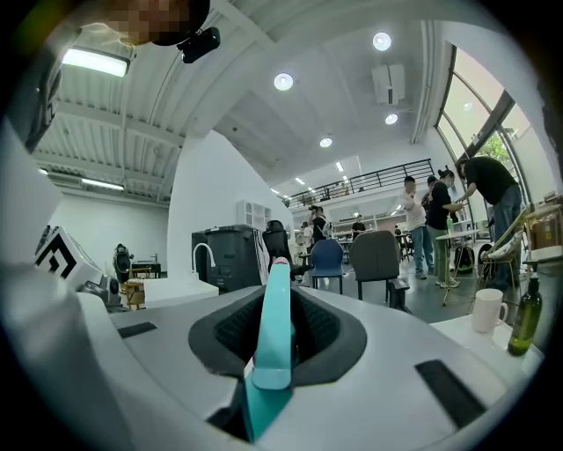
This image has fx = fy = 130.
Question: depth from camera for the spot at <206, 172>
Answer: 221.5 cm.

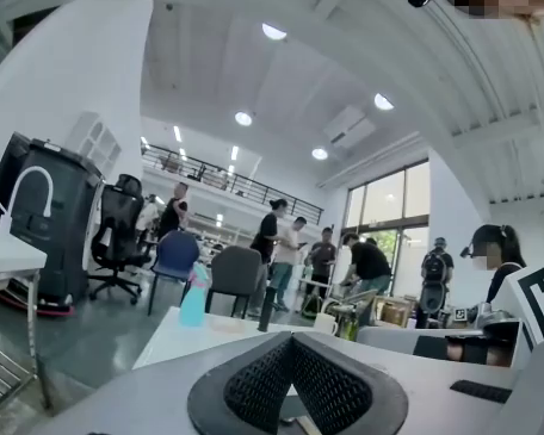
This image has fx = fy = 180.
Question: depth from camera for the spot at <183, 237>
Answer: 185.5 cm.

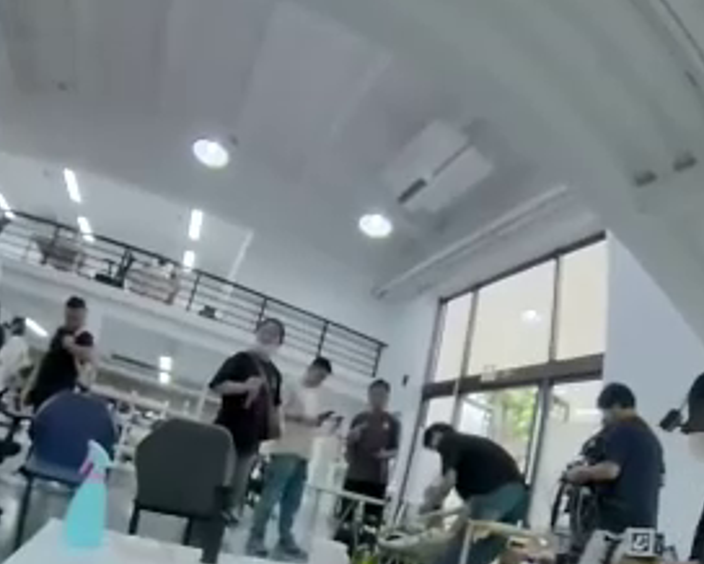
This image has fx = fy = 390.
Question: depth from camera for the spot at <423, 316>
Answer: 708.5 cm.

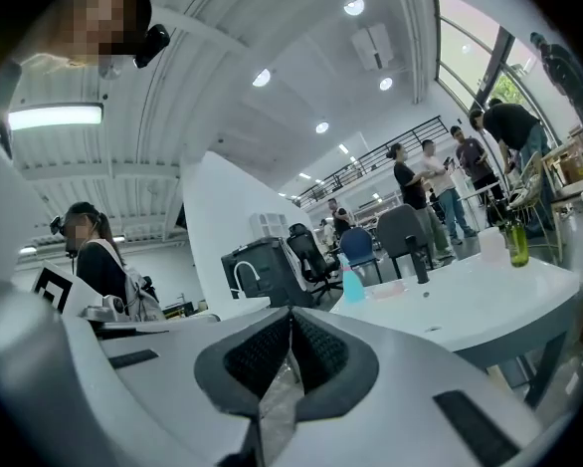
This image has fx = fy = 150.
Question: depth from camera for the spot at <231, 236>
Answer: 256.0 cm.

